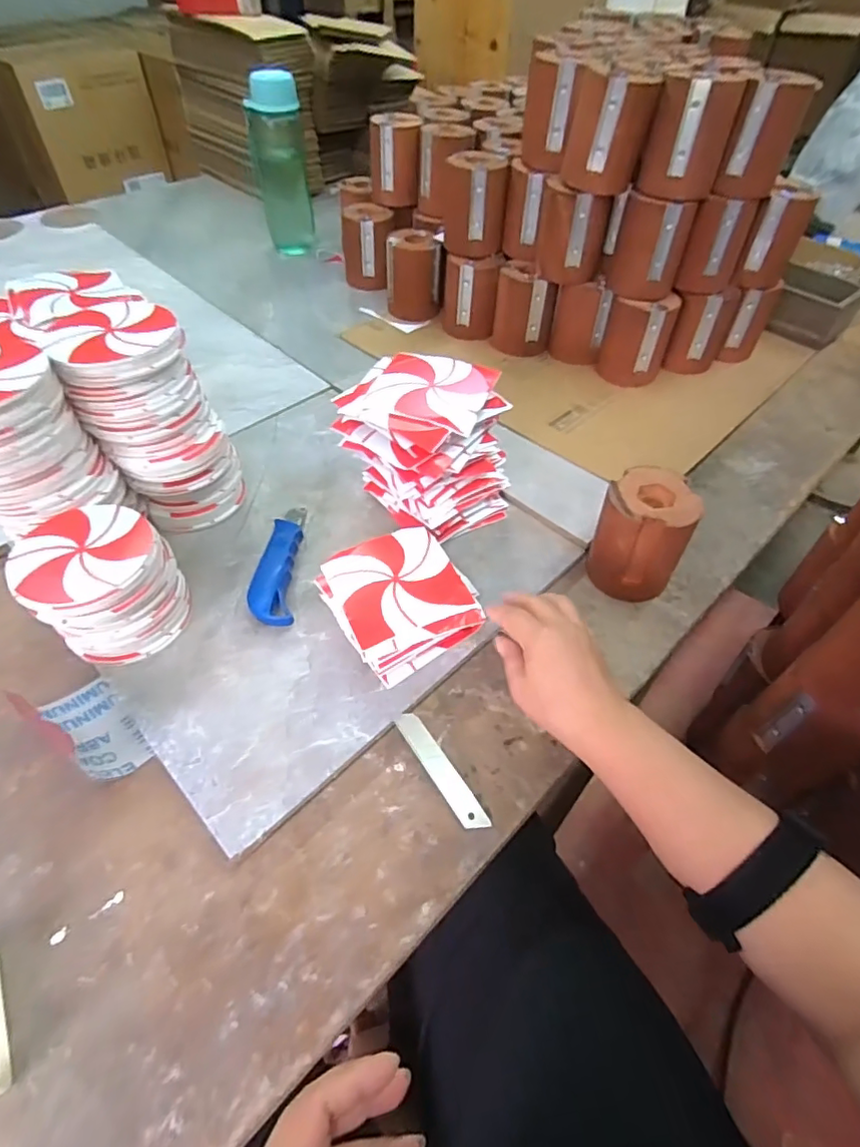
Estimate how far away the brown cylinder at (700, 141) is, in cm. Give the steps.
Edge pixels: (711, 63), (671, 201)
True span across the view: about 15.4 cm
Span in pixels = sqrt((711 - 671)^2 + (201 - 63)^2) = 144 px
Focal length: about 570 px
Depth = focal length * true span / span in pixels = 570 * 15.4 / 144 = 61.0 cm
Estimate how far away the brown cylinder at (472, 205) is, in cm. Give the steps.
Edge pixels: (478, 151), (468, 258)
True span across the view: about 14.1 cm
Span in pixels = sqrt((478 - 468)^2 + (258 - 151)^2) = 107 px
Depth = focal length * true span / span in pixels = 570 * 14.1 / 107 = 75.1 cm
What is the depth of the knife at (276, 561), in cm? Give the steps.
Edge pixels: (290, 510), (276, 627)
True span across the view: about 11.1 cm
Span in pixels = sqrt((290 - 276)^2 + (627 - 510)^2) = 118 px
Depth = focal length * true span / span in pixels = 570 * 11.1 / 118 = 53.6 cm
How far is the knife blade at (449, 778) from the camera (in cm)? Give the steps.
Edge pixels: (403, 714), (480, 829)
True span across the view: about 10.3 cm
Span in pixels = sqrt((480 - 403)^2 + (829 - 714)^2) = 138 px
Depth = focal length * true span / span in pixels = 570 * 10.3 / 138 = 42.5 cm
